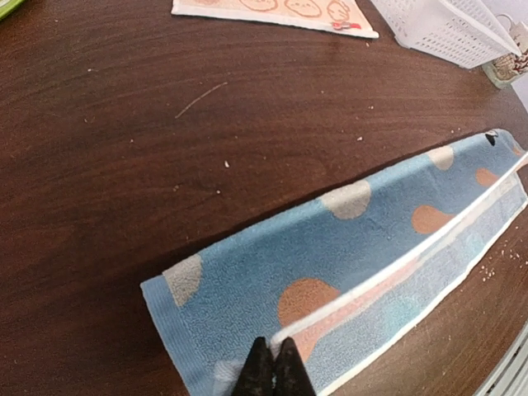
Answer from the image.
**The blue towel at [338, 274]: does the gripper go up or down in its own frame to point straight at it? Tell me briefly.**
Move down.

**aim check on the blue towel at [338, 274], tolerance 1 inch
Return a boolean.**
false

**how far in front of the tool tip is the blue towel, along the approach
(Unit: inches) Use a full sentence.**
Along the gripper's pointing direction, the blue towel lies ahead of the fingertips by 3.2 inches.

